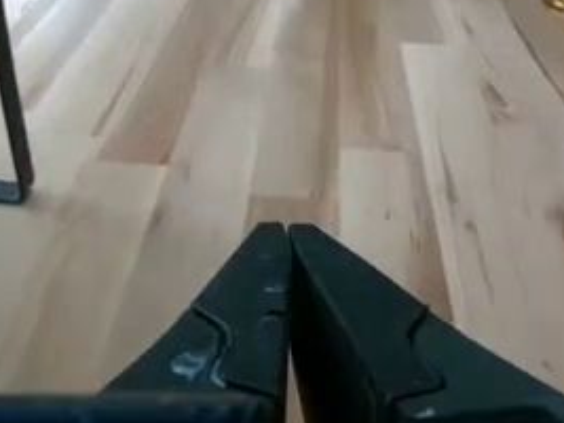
**Out of the spot at [165, 159] and the spot at [248, 271], which is closer in?**
the spot at [248, 271]

**How far away does the spot at [106, 318] sit from the point where this was shot?**
about 268 millimeters

**how far is the spot at [248, 278] from the spot at [510, 250] in real life**
about 253 millimeters

**Please report the distance between the lens and the spot at [364, 125].**
about 394 millimeters

**Depth estimate for the spot at [248, 278], please.**
about 85 millimeters

**What's the 3D distance the spot at [248, 271] to the spot at [165, 159]?**
about 277 millimeters

**Tell me if the spot at [510, 250] is nearer to the camera than 500 millimeters. Reply YES or NO.**
YES

**From where this photo was taken, how far away is the spot at [34, 83]?**
about 414 millimeters

